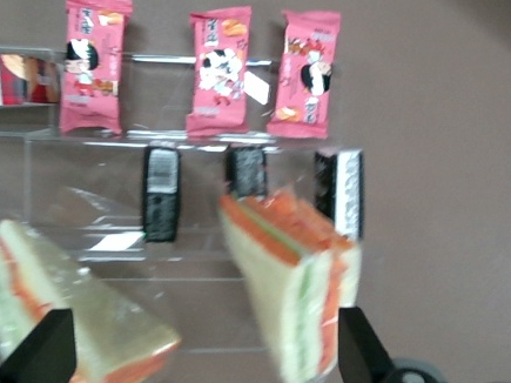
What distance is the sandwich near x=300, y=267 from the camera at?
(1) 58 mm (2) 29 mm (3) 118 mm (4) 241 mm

4

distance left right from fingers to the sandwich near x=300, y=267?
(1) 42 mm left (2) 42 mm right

2

